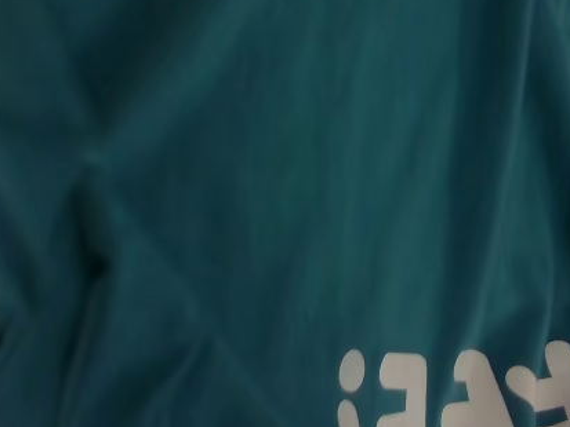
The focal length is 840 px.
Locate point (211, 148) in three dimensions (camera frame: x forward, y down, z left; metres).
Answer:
(0.232, -0.018, 0.020)

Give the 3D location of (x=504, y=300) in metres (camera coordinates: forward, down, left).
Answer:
(0.352, 0.035, -0.089)

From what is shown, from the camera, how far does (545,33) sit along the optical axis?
362 millimetres

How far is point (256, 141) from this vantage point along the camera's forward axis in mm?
246

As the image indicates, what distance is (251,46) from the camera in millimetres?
246

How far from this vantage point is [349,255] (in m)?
0.280

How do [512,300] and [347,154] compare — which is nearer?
[347,154]

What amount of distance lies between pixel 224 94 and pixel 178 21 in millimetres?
25

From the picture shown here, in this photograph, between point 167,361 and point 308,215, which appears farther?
point 308,215

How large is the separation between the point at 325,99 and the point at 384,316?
0.078 m

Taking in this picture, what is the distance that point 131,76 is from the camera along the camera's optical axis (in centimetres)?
21.0

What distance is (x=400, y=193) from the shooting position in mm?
302

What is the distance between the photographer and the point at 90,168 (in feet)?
0.644

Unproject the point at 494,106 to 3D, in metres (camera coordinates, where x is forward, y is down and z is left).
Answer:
(0.335, -0.042, -0.081)

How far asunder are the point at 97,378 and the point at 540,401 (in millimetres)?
229

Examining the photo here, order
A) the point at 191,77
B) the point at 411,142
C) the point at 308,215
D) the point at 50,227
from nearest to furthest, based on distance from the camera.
the point at 50,227, the point at 191,77, the point at 308,215, the point at 411,142

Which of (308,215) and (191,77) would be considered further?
(308,215)

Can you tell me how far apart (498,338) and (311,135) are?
0.446 ft

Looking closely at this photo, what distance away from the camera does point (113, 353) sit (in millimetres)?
198

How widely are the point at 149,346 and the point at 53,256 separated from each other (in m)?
0.035

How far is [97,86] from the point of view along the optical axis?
20.1 cm

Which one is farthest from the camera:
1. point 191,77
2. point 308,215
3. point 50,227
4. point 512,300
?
point 512,300

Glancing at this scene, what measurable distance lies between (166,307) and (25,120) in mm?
60
